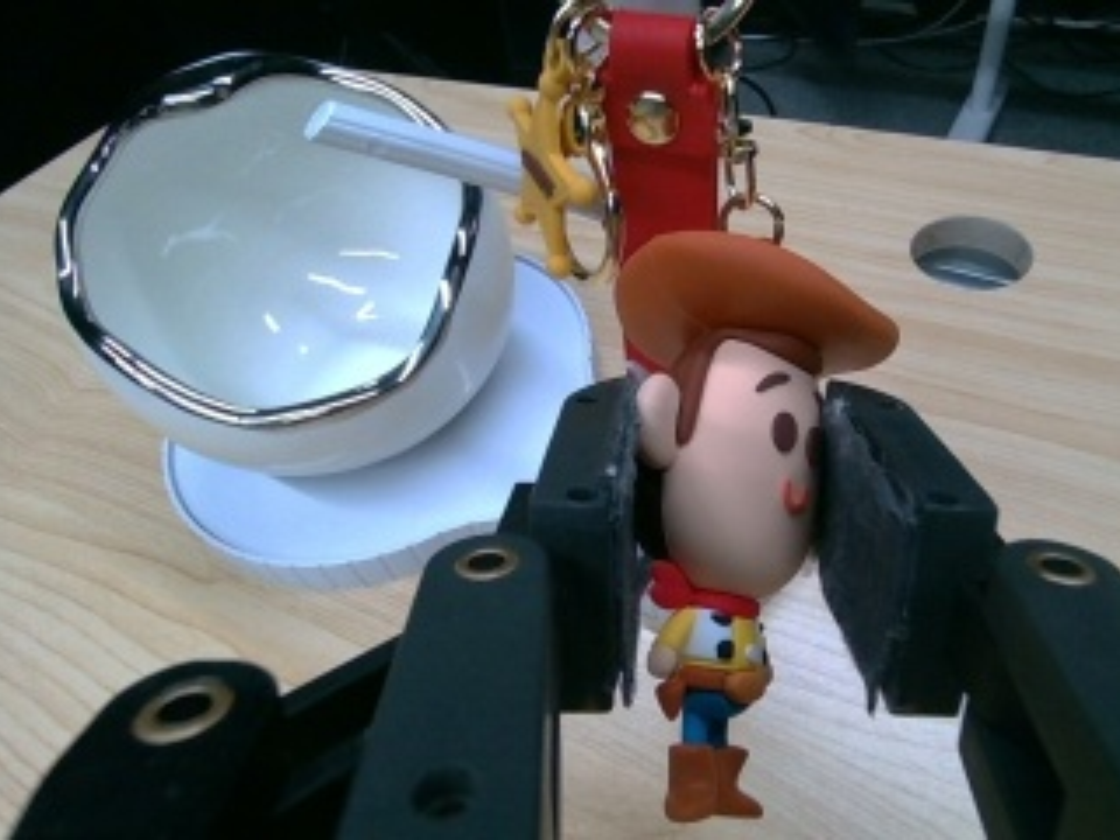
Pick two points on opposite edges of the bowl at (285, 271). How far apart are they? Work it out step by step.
Actual size ≈ 12.9 cm
Edge pixels: (129, 108), (443, 422)
Apparent size = √((443 - 129)² + (422 - 108)²) = 444 px
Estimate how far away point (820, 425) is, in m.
0.100
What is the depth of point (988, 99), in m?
1.412
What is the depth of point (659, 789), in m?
0.203
